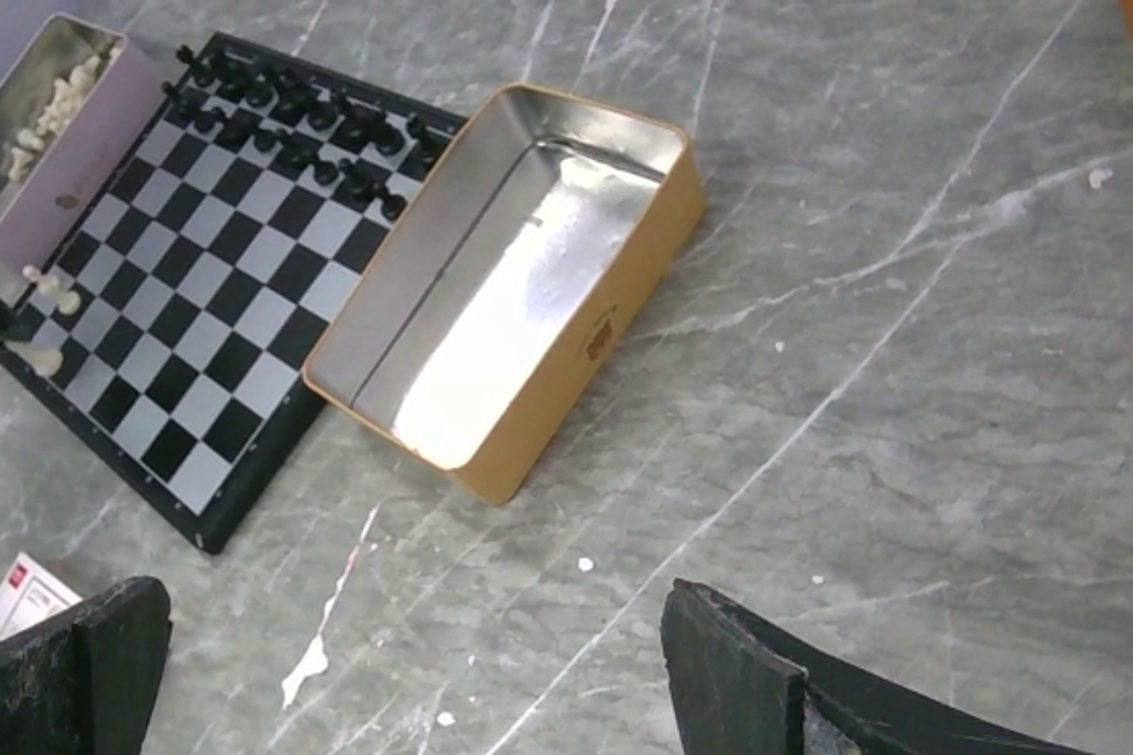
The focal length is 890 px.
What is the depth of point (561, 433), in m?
0.430
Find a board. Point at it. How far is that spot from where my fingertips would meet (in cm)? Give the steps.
Where the fingertips would meet: pixel (412, 600), depth ~ 14.9 cm
Board: pixel (222, 245), depth ~ 55.4 cm
Ahead = object depth - fingertip depth = 55.4 - 14.9 = 40.5 cm
Right of the fingertips ~ -13.4 cm
Down from the fingertips ~ -17.0 cm
Distance = sqrt(ahead**2 + right**2 + down**2) = sqrt(40.5**2 + (-13.4)**2 + (-17.0)**2) = 45.9 cm
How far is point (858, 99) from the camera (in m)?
0.421
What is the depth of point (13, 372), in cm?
60.8
